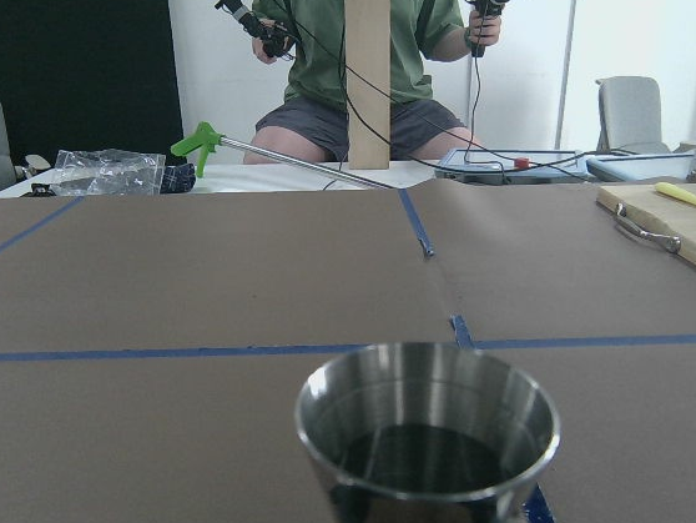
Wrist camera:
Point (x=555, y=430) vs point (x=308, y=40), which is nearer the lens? Point (x=555, y=430), it seems.
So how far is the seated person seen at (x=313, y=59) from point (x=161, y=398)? Around 57.2 inches, point to point.
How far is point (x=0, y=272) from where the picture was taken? 19.6 inches or so.
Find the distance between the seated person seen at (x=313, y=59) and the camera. The camera is 63.9 inches from the seated person seen at (x=313, y=59).
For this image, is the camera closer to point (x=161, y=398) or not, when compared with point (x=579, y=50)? yes
